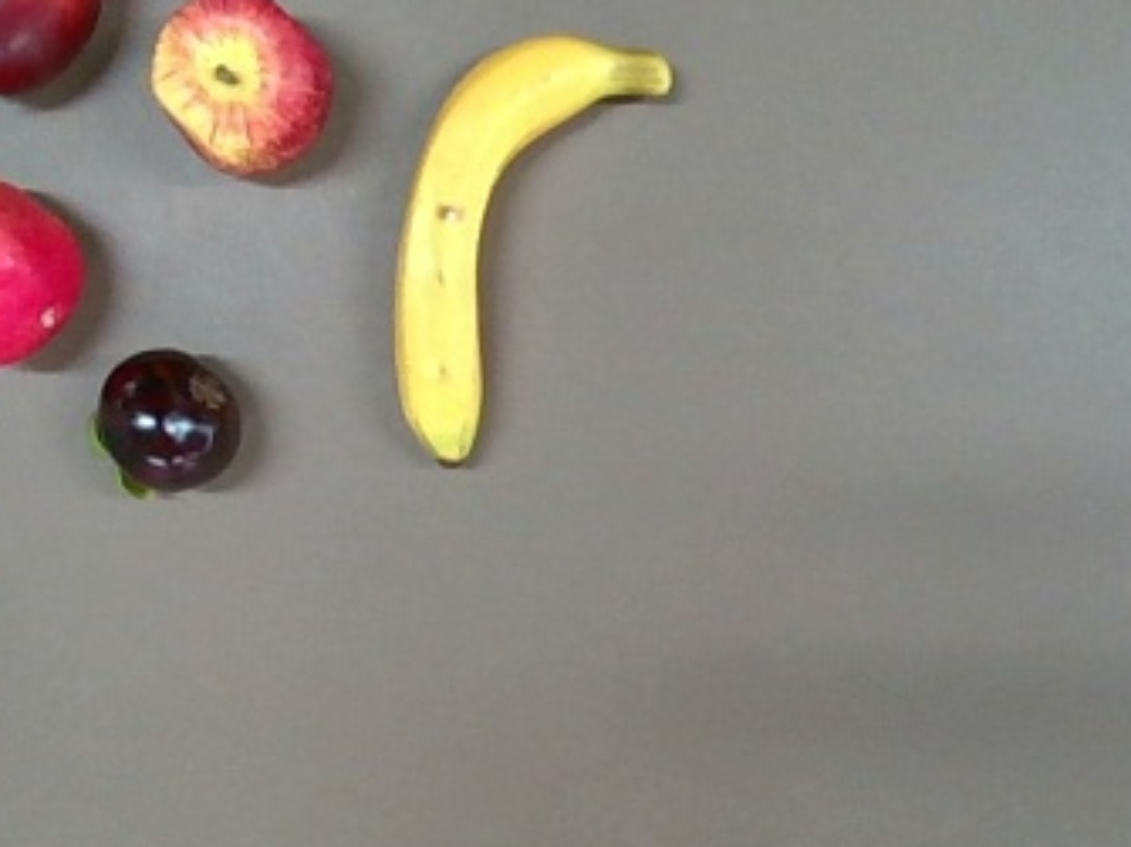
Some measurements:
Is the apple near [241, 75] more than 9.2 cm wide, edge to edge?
no
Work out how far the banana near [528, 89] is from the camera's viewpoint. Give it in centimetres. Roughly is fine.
~53 cm
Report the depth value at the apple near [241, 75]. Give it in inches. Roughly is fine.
~20 in
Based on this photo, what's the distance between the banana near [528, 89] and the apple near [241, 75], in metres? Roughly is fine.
~0.11 m
